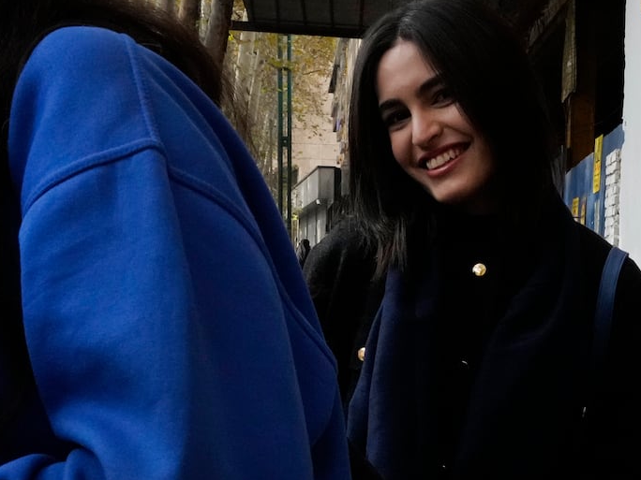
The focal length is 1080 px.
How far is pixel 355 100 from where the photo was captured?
89.3 inches

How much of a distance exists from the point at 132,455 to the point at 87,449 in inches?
2.2

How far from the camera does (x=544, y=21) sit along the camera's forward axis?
14276 mm

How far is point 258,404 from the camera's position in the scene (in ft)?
2.64

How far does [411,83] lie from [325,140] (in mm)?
55258

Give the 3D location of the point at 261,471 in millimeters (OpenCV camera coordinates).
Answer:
(-43, 170, 790)

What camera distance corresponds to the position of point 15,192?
95 centimetres

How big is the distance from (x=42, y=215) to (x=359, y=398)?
1.23m

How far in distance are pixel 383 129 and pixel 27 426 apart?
1465 mm

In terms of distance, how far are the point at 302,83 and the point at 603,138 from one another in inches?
1224

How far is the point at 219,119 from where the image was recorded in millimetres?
984

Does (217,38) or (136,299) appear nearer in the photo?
(136,299)

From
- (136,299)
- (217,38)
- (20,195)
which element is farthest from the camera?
(217,38)

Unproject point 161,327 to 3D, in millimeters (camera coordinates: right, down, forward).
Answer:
(-110, 61, 761)

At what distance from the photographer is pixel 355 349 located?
2.13 meters

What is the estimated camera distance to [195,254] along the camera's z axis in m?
0.82

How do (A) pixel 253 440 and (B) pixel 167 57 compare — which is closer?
(A) pixel 253 440

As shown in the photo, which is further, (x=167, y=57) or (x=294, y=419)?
(x=167, y=57)

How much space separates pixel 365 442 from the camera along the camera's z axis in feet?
6.41

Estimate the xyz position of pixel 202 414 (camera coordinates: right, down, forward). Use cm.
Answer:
(-8, 12, 75)

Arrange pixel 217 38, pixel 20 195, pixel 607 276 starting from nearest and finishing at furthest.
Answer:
pixel 20 195 → pixel 607 276 → pixel 217 38

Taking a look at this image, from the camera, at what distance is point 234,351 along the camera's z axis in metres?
0.81

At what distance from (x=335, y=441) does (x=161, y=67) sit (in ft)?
1.22
